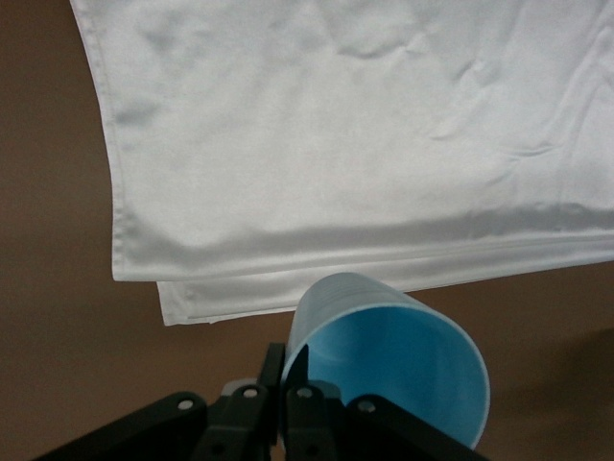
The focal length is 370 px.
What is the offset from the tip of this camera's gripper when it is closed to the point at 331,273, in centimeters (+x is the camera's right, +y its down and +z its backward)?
(3.1, -2.5, -20.0)

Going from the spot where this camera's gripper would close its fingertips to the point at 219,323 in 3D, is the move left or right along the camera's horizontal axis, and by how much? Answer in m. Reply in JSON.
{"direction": "left", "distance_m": 0.081}

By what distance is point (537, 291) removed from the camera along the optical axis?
38.5 centimetres

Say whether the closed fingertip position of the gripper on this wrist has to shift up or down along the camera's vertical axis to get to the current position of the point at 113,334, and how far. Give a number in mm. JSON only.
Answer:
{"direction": "down", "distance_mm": 38}

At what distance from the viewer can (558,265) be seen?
37.9cm

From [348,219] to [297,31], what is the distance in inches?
7.08

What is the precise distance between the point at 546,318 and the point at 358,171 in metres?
0.254

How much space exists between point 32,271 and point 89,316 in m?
0.069

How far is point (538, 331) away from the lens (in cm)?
39.0

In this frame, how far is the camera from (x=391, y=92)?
35.0cm

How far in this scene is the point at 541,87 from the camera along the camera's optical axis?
0.355 metres

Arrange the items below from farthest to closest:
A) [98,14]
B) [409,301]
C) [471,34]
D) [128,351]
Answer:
[128,351] > [471,34] > [98,14] > [409,301]

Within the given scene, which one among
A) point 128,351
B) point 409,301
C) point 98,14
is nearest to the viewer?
point 409,301

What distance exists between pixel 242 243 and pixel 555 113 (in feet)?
1.080

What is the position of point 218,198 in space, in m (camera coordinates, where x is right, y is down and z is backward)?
(-0.087, -0.034, -0.354)

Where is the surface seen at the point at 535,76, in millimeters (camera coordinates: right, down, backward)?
(217, -152, -353)

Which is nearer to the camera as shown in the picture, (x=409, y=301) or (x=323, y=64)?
(x=409, y=301)

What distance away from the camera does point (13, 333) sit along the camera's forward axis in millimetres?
366

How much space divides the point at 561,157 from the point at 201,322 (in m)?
0.392

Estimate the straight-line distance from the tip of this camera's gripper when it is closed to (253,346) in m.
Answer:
0.225

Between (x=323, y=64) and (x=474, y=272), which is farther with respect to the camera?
(x=474, y=272)

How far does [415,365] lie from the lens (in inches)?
7.00

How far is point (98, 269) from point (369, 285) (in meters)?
0.302

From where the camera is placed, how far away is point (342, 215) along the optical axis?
0.360 metres

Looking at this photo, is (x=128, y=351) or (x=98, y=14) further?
(x=128, y=351)

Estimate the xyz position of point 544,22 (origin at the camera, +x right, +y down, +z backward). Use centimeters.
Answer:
(22.1, -19.9, -34.7)

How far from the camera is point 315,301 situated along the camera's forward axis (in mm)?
173
